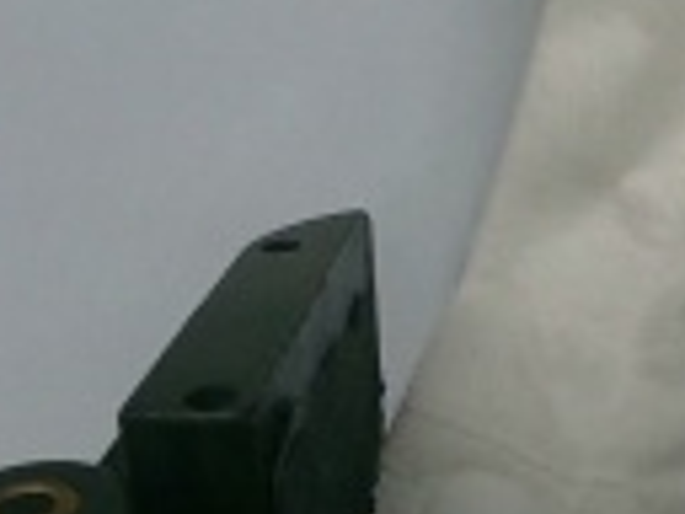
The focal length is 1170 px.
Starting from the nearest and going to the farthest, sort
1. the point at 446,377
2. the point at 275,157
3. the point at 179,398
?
the point at 179,398, the point at 446,377, the point at 275,157

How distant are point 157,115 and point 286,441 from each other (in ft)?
0.234

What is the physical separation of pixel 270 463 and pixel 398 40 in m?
0.072

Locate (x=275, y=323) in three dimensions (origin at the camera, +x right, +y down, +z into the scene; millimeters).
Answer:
(-4, 5, 83)

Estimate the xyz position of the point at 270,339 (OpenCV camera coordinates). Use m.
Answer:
(-0.005, 0.006, 0.081)

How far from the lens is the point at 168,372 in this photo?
0.258ft

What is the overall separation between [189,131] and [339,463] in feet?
0.200

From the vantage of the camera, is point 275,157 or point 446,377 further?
point 275,157

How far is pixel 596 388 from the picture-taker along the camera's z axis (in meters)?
0.094

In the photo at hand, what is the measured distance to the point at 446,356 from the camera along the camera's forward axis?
9.9cm

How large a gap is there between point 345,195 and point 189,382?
0.173 feet

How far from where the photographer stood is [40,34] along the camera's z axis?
14.9 centimetres

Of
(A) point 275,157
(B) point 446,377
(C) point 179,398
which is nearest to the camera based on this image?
(C) point 179,398

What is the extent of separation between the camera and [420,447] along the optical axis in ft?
0.315

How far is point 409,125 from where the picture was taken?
128 millimetres

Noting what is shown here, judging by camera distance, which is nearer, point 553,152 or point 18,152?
point 553,152

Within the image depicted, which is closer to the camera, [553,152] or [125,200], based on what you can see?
[553,152]

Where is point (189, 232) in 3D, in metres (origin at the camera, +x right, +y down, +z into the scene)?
(-0.015, -0.002, 0.130)

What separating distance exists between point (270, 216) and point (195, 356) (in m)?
0.049

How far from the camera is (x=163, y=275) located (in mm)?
128

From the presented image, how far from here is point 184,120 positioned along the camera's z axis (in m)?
0.137

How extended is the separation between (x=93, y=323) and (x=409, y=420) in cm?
4.3

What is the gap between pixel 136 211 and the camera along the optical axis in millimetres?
133
